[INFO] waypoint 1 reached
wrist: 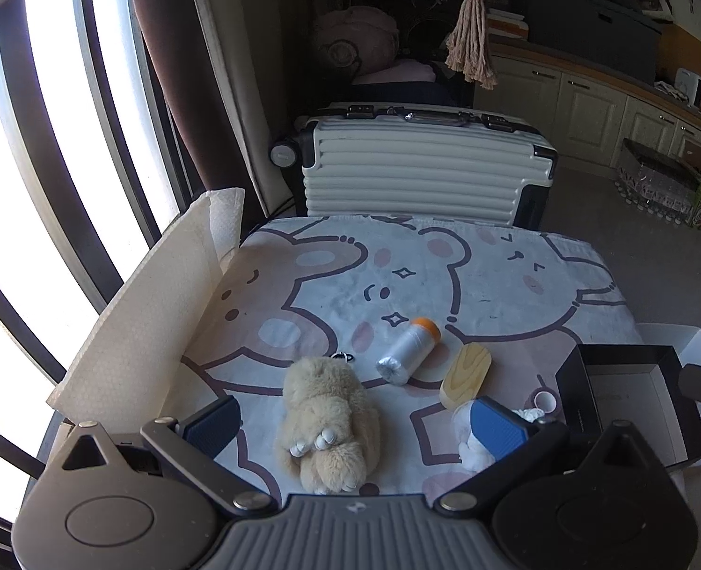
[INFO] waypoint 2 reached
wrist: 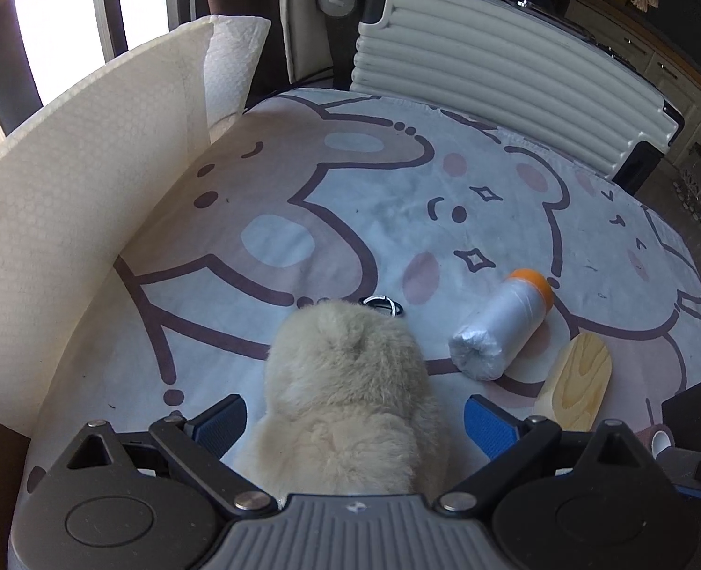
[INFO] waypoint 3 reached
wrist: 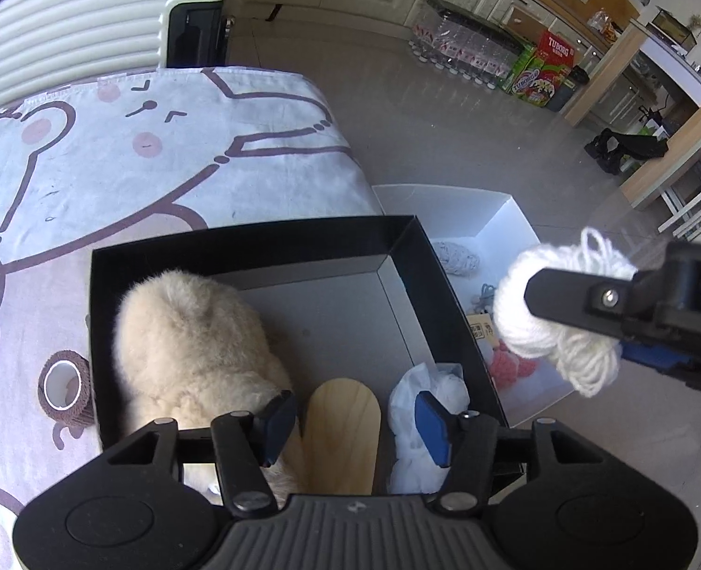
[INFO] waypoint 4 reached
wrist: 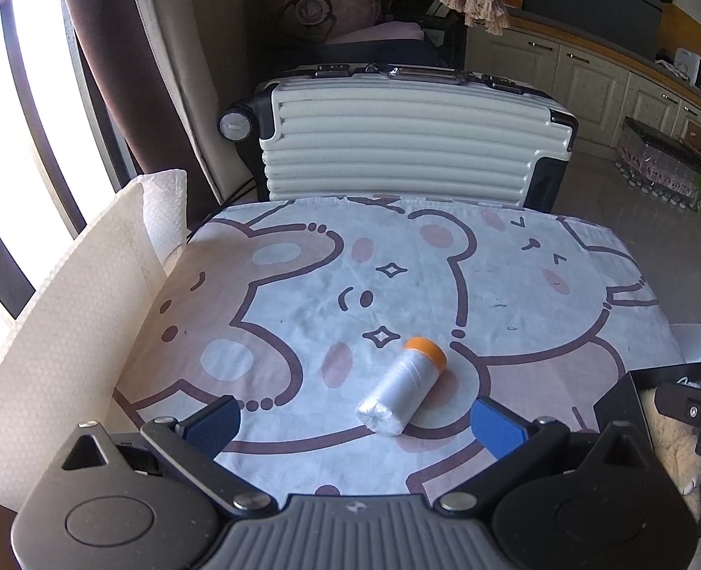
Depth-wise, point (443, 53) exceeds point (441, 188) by 52 cm.
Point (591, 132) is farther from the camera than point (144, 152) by 69 cm.
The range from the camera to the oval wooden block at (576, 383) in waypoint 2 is 20 cm.
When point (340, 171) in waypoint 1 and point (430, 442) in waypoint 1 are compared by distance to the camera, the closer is point (430, 442) in waypoint 1.
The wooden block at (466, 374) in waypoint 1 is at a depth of 39 cm.
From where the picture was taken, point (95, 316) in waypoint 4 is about 30 cm away.
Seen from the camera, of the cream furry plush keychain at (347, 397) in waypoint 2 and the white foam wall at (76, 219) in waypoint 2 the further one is the white foam wall.
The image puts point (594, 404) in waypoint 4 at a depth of 28 cm.
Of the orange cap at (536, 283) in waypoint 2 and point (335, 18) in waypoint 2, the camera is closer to the orange cap at (536, 283) in waypoint 2.
